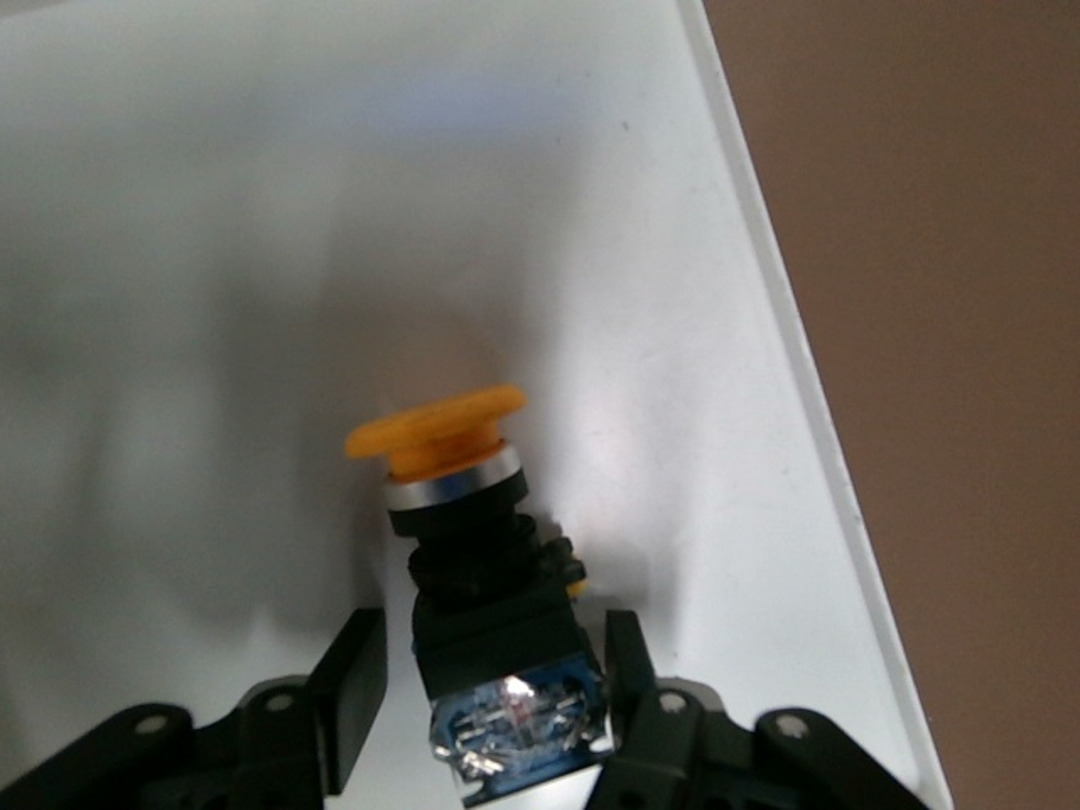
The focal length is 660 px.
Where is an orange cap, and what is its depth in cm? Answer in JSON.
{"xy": [444, 437], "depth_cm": 13.4}
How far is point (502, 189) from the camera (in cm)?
15.6
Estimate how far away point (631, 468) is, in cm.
16.1
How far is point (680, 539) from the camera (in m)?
0.163
